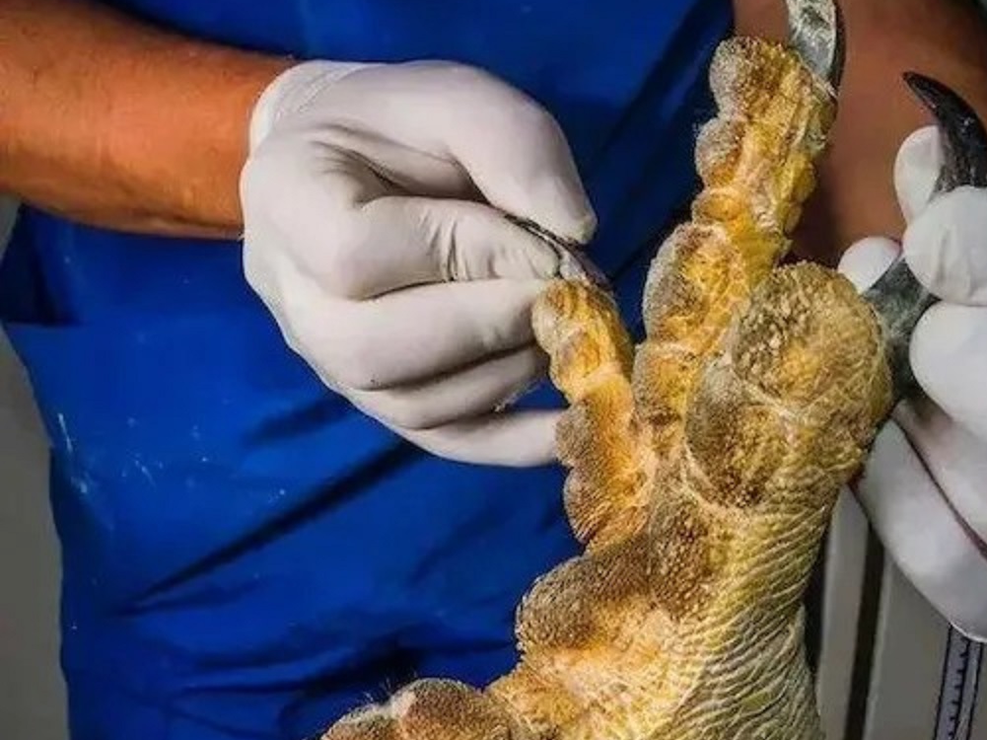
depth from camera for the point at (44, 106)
67.0cm.
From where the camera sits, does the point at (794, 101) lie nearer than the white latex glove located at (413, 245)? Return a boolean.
True
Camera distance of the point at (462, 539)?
69.4cm.
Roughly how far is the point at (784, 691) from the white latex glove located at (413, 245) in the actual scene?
15.4cm.
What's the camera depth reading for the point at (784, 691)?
51.6cm.
